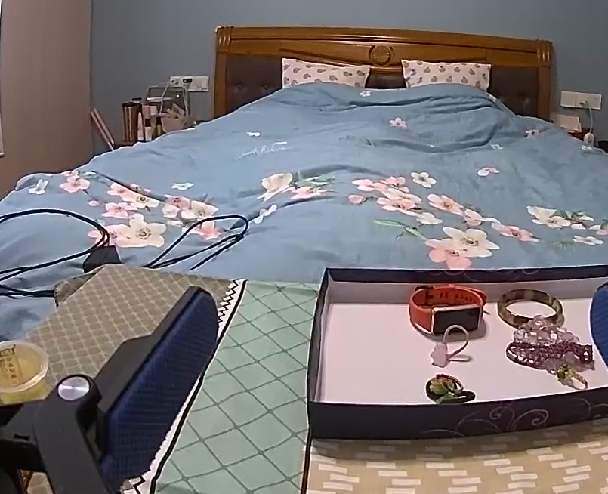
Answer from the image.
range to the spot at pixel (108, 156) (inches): 50.8
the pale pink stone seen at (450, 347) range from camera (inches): 14.2
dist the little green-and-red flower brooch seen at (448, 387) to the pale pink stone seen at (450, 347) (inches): 2.4
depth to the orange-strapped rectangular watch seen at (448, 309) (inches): 14.5
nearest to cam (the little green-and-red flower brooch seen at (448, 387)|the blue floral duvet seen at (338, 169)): little green-and-red flower brooch
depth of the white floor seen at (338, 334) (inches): 15.4
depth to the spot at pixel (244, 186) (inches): 42.1
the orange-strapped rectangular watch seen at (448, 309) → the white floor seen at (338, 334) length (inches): 3.7
